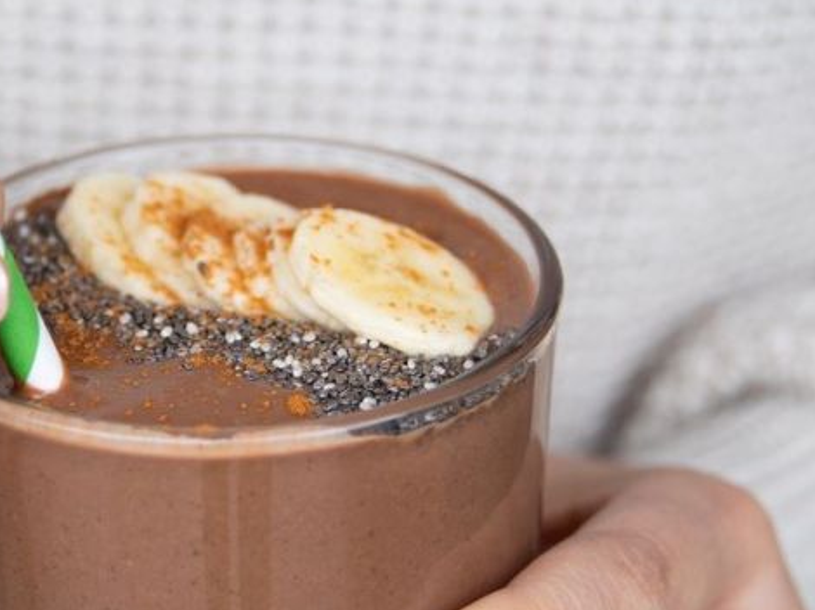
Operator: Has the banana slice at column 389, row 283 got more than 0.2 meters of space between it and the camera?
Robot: Yep
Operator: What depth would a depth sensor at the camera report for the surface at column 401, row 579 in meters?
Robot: 0.420 meters
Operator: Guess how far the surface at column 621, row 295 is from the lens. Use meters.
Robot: 0.545 meters
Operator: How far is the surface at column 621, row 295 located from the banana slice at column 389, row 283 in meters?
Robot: 0.129 meters
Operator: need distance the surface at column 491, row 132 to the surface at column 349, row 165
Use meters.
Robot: 0.057 meters
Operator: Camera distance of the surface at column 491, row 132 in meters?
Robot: 0.524 meters
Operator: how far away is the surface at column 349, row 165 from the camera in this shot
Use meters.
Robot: 0.475 meters
